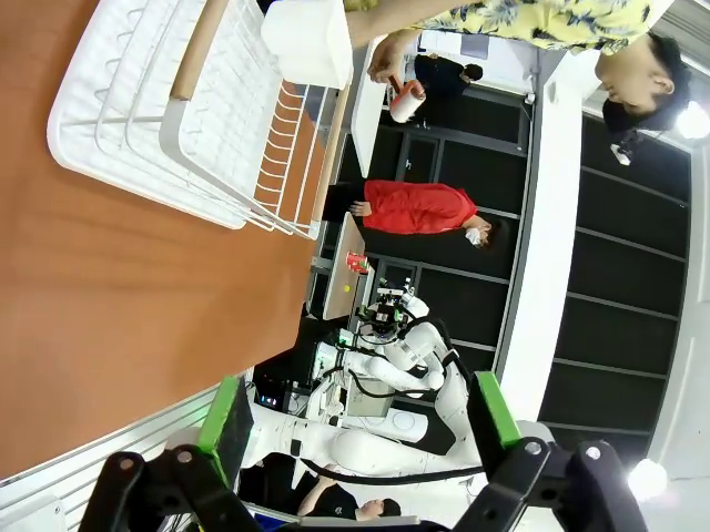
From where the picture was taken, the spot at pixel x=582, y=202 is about 4.389m away.
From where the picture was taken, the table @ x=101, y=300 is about 0.340m away.
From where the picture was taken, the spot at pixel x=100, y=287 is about 0.335m away.
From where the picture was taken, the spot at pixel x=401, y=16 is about 0.628m away.
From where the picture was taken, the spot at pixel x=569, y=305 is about 4.323m away.
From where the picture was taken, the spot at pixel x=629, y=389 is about 4.015m away.
